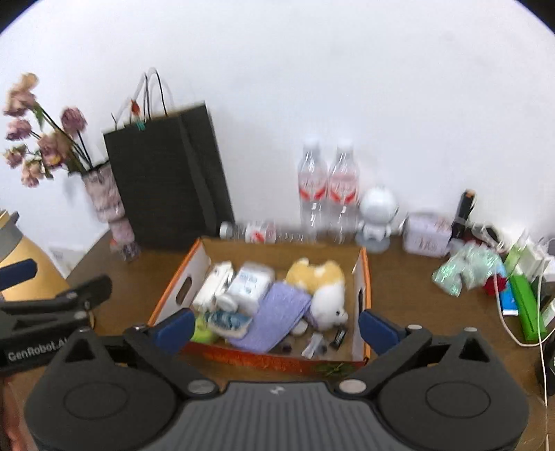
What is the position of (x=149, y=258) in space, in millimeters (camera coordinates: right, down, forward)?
(-333, 21, 601)

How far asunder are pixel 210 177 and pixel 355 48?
0.40m

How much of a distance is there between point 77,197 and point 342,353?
39.15 inches

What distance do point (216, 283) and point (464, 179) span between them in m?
0.58

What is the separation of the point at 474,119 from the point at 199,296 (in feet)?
2.16

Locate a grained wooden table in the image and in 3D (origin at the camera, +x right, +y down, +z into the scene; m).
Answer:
(410,298), at (0.246, 0.092, 0.435)

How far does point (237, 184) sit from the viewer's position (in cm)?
60.0

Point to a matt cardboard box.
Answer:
(360, 278)

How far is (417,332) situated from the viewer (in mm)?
81

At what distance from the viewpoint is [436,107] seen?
0.38 metres

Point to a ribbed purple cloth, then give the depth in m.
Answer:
[277, 311], 0.401 m

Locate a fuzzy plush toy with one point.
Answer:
[322,281]

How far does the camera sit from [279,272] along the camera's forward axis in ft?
1.69

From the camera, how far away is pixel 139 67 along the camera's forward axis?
424 millimetres

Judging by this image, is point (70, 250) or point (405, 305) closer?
point (405, 305)

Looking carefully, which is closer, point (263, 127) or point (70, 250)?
point (263, 127)

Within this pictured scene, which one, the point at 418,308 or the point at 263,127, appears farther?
the point at 263,127

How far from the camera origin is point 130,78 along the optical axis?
0.45m

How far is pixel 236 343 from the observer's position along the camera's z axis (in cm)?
37.4

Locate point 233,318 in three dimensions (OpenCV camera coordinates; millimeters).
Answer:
(-76, 112, 410)

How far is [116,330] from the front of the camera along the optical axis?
43.4cm
